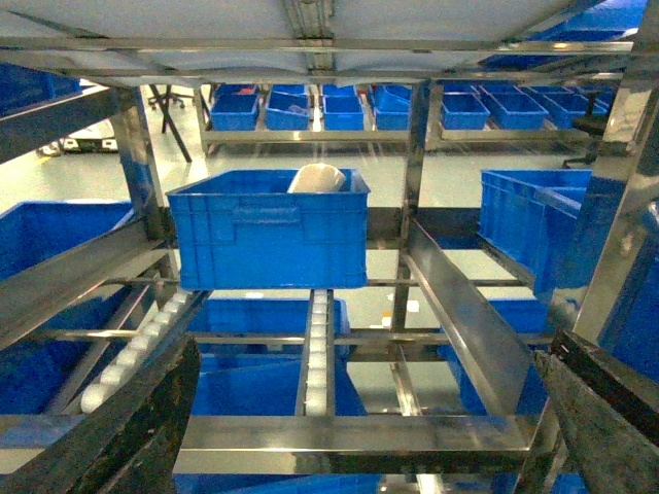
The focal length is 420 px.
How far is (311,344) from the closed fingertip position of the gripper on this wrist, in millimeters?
465

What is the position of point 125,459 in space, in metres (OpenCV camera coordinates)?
(-0.036, 0.034, 0.070)

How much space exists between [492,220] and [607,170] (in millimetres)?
699

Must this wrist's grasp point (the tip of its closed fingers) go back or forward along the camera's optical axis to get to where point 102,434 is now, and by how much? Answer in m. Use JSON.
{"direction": "back", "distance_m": 0.032}

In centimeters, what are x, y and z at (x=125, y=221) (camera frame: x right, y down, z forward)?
(-53.2, -8.8, 103.2)

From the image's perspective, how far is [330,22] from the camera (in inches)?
14.50

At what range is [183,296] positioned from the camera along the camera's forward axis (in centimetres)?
68.6

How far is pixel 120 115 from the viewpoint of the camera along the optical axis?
2.994ft

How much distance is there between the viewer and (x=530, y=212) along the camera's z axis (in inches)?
29.80

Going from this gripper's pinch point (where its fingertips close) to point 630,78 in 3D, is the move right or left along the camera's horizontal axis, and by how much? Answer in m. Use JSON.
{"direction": "right", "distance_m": 0.169}

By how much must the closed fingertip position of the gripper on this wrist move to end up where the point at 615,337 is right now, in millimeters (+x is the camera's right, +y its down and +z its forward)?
(201, 38, 217)

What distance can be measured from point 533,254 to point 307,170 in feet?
1.694

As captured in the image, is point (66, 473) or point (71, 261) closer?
point (66, 473)

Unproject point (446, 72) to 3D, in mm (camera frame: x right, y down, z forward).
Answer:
(182, -317, 713)

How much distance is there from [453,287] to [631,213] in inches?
15.92

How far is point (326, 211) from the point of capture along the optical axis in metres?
0.651

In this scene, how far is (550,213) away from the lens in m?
0.644

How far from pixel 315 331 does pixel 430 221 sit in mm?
603

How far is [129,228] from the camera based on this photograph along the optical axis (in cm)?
95.7

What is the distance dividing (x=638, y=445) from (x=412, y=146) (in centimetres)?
96.2

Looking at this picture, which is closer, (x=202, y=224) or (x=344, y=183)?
(x=202, y=224)

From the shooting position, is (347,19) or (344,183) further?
(344,183)

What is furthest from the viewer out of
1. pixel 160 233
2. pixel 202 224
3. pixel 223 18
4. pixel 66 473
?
pixel 160 233

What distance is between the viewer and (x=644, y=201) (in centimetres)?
26.7

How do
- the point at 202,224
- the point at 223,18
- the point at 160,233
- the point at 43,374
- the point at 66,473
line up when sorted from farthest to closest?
the point at 160,233
the point at 43,374
the point at 202,224
the point at 223,18
the point at 66,473

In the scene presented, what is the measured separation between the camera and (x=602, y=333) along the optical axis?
0.320 m

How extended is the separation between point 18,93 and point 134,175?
293 mm
